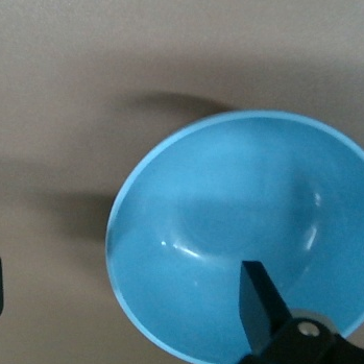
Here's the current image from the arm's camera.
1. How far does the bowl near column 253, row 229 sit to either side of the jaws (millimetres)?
right 74 millimetres
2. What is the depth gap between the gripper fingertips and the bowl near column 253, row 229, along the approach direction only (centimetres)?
7.6 centimetres
